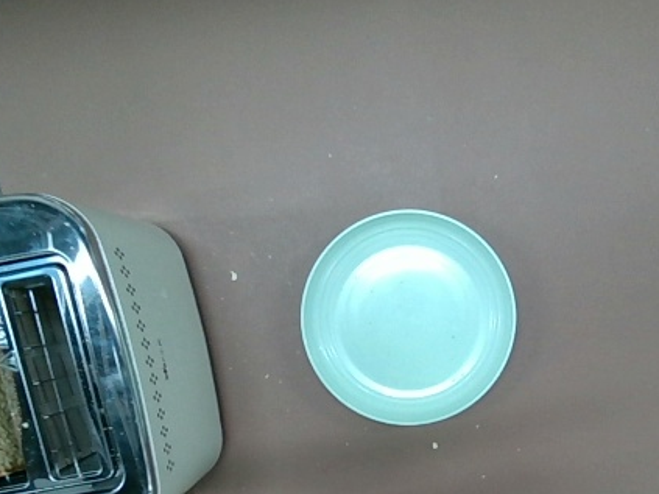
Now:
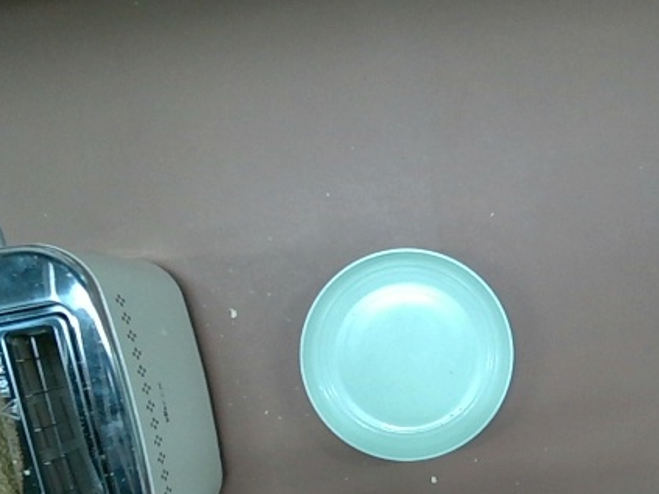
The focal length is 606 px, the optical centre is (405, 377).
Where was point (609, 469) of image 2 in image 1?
[612, 436]
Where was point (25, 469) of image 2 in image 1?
[24, 422]
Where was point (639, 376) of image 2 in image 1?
[643, 342]
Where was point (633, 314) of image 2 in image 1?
[637, 279]
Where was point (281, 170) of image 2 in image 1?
[282, 130]
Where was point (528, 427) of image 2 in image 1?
[531, 393]
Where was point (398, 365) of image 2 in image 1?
[399, 329]
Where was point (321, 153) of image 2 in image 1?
[323, 113]
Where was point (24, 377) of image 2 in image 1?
[22, 330]
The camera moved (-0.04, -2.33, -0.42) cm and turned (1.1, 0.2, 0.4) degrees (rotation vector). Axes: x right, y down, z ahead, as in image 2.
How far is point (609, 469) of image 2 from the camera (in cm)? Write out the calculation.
Same point in image 1: (612, 436)
Lens distortion: small
Corrected for the turn = (612, 436) rotated by (-1.1, -0.2, -0.4) degrees = (611, 446)
Shift in y = 446 − 469 = -23 px
Pixels from centre = 446 − 377 = 69 px
Depth = (focal length × move down − pixels from centre × move ahead) ÷ shift = (606 × (-2.33) − 69 × (-0.42)) ÷ (-23) = (-1411.98 − (-28.98)) ÷ (-23) = -1383 ÷ (-23) = 60.1 cm
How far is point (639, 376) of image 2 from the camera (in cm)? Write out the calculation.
Same point in image 1: (643, 342)
Lens distortion: small
Corrected for the turn = (643, 342) rotated by (-1.1, -0.2, -0.4) degrees = (640, 352)
Shift in y = 352 − 376 = -24 px
Pixels from centre = 352 − 377 = -25 px
Depth = (focal length × move down − pixels from centre × move ahead) ÷ shift = (606 × (-2.33) − (-25) × (-0.42)) ÷ (-24) = (-1411.98 − 10.5) ÷ (-24) = -1422.48 ÷ (-24) = 59.3 cm
